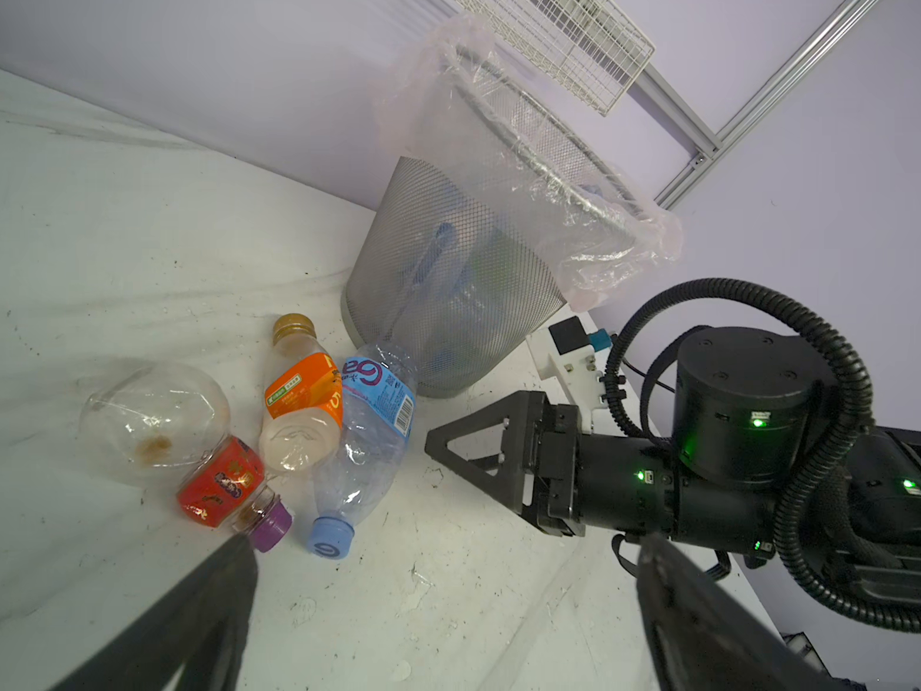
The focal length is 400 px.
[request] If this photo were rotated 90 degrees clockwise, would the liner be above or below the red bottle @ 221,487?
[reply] below
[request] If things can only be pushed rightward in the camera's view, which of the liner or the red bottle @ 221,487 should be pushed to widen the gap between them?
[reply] the liner
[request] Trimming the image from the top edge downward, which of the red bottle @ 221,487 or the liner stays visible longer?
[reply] the red bottle
